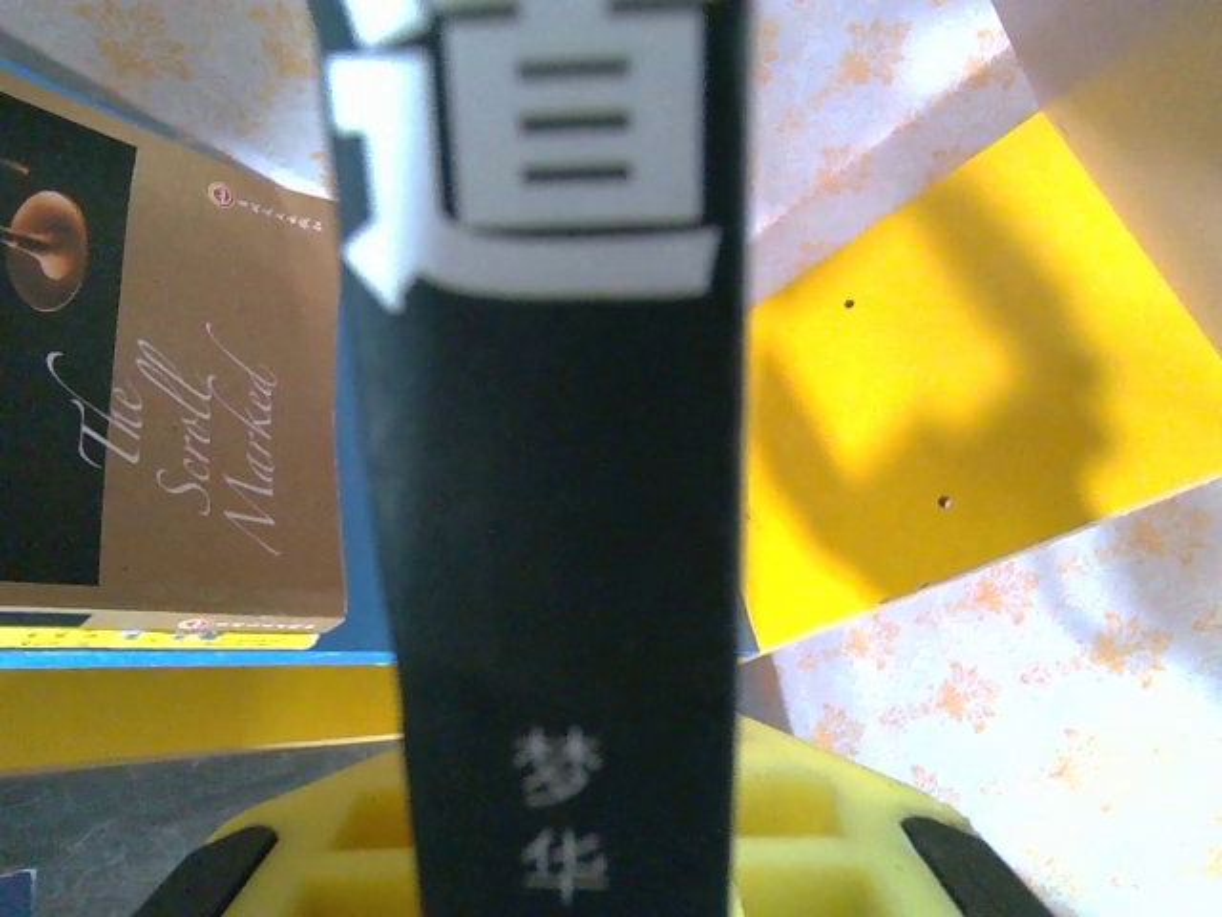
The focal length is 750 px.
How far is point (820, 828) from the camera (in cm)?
7.0
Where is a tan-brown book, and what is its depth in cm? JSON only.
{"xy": [212, 402], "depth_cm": 21.2}
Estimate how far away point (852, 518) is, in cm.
40.9
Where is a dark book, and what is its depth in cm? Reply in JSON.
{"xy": [556, 480], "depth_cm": 4.5}
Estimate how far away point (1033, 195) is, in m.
0.366
